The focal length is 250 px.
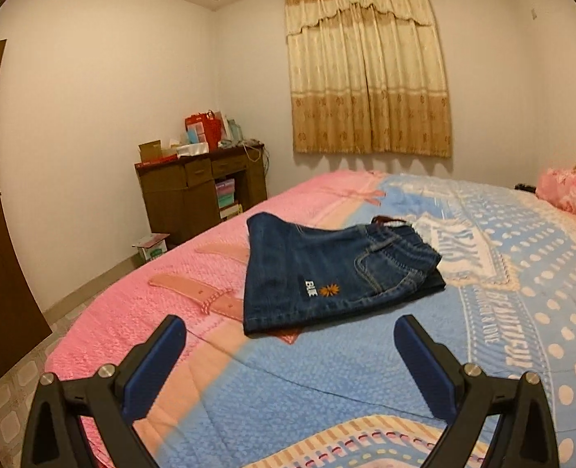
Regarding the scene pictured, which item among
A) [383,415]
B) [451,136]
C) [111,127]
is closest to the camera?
[383,415]

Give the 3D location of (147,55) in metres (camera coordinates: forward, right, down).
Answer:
(1.598, -1.287, -1.669)

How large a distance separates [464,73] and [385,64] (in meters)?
0.748

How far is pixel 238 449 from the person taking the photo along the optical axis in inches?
5.85

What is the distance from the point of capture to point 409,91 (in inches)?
67.81

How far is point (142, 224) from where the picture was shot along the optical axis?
1.873 meters

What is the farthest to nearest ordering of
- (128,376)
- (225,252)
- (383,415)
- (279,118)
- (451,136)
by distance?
1. (279,118)
2. (451,136)
3. (225,252)
4. (383,415)
5. (128,376)

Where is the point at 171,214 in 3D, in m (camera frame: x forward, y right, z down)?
(1.763, -0.884, -0.154)

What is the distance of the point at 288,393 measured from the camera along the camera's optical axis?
0.663ft

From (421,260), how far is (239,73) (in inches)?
109.06

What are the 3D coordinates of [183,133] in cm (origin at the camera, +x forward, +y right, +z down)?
(202.3, -94.5, -92.0)

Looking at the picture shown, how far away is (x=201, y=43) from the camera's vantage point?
2125mm

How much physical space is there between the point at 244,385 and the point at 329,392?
84 millimetres

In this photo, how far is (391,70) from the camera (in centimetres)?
171.2

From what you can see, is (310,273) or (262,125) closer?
(310,273)

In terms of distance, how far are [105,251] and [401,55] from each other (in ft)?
9.667

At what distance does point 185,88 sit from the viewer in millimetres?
2087

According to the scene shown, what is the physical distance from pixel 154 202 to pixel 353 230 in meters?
1.826

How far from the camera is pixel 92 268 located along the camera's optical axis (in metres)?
1.478

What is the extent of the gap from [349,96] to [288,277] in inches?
83.56

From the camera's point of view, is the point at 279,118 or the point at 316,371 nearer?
the point at 316,371

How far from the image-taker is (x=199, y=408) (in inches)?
7.34

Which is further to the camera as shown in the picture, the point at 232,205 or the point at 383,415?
the point at 232,205
